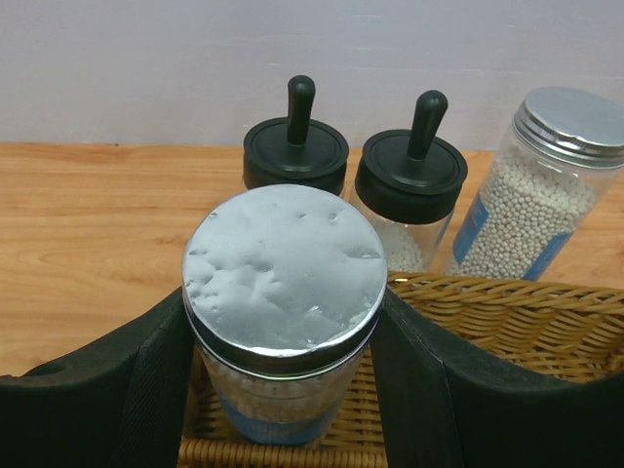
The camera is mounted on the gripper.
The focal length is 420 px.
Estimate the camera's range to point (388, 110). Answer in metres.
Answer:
0.414m
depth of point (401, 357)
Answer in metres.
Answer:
0.105m
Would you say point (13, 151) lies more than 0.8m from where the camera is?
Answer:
no
